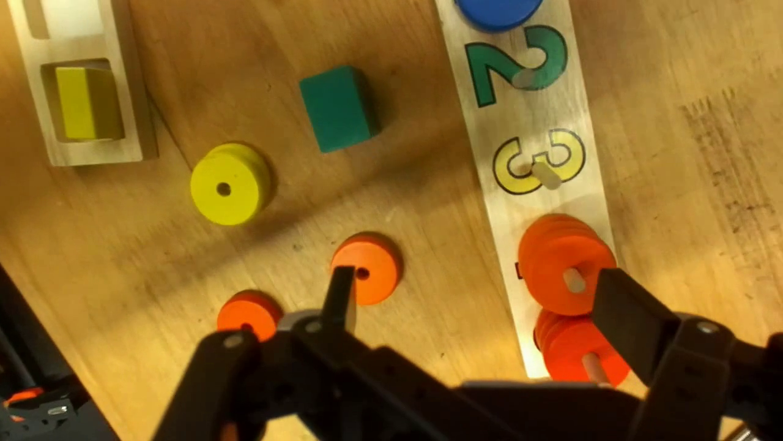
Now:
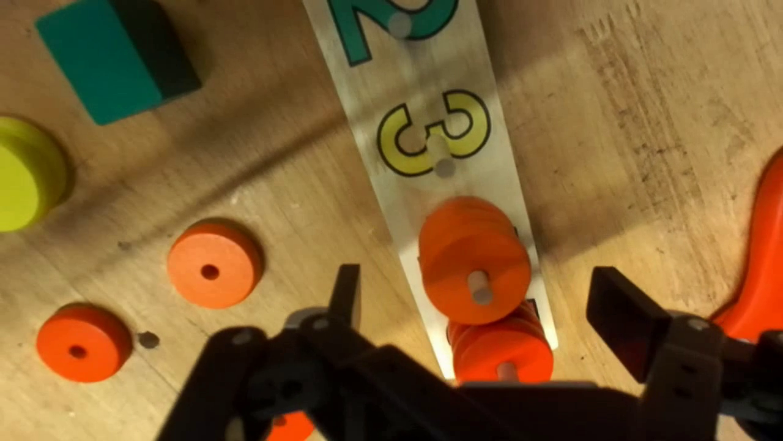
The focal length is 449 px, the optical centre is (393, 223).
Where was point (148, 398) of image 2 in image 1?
hidden
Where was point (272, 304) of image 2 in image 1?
[401, 308]
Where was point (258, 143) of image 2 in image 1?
[414, 176]
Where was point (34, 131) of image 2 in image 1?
[257, 156]
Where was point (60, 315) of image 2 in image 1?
[238, 298]
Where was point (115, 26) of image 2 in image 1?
[350, 87]
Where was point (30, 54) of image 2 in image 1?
[266, 102]
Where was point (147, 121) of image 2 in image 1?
[337, 155]
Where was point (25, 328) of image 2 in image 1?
[207, 307]
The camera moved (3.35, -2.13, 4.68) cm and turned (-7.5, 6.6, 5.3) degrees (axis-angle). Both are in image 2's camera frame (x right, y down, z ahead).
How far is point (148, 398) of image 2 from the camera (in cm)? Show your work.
Same point in image 1: hidden, so can't triangulate
Estimated depth ≈ 22.2 cm
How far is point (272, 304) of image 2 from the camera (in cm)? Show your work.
Same point in image 1: (401, 308)
Lens distortion: small
With the camera's turn undone = (401, 308) rotated by (7.5, -6.6, -5.3) degrees = (354, 250)
Shift in x = 354 - 272 = 82 px
Pixels from centre = 354 - 393 = -39 px
Depth = (focal length × move right - pixels from centre × move ahead) / shift = (449 × 3.35 - (-39) × 4.68) / 82 = (1504.15 - (-182.52)) / 82 = 1686.67 / 82 = 20.6 cm
